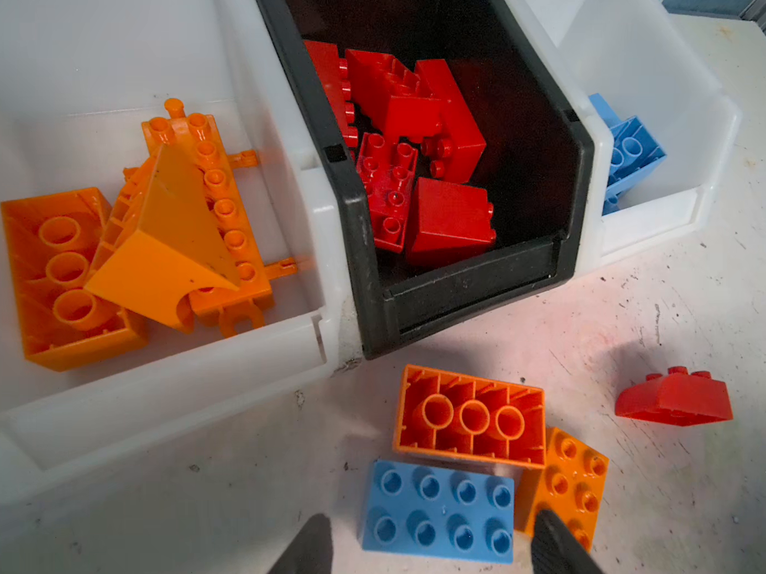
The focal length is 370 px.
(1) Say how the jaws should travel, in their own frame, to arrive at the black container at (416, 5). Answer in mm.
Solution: 9 millimetres left / 137 millimetres up / 204 millimetres forward
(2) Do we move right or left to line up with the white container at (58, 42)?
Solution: Left
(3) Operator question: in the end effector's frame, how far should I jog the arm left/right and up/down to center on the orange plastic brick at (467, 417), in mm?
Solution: 15 millimetres right / 25 millimetres down
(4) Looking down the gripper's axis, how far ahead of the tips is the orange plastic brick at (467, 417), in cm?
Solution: About 6 centimetres
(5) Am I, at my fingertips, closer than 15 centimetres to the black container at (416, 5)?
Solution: Nope
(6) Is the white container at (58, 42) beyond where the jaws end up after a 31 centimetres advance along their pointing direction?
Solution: Nope
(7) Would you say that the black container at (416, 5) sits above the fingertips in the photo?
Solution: Yep
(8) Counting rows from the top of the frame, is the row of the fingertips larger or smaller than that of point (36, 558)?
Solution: Smaller
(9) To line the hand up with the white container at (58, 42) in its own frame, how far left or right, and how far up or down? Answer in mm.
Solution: 162 millimetres left / 111 millimetres up
